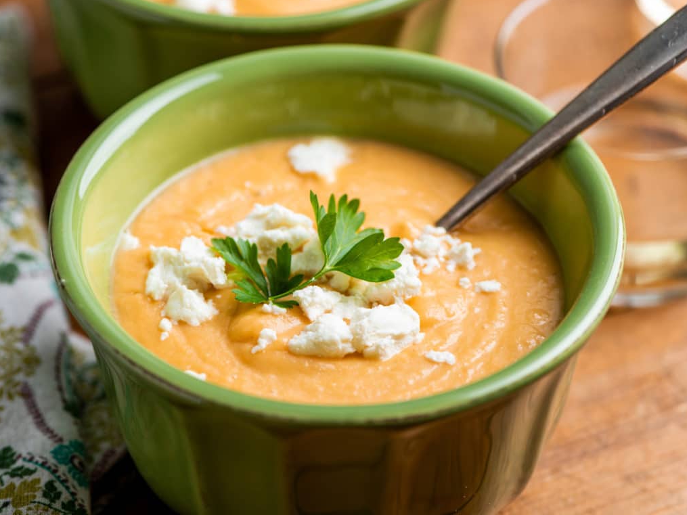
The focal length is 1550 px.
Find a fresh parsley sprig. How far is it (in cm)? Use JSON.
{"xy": [334, 249], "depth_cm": 35.3}
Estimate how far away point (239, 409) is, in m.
0.305
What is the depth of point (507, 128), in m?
0.383
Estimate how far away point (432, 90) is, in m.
0.393
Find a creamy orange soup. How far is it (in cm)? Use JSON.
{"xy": [385, 208], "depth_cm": 38.2}
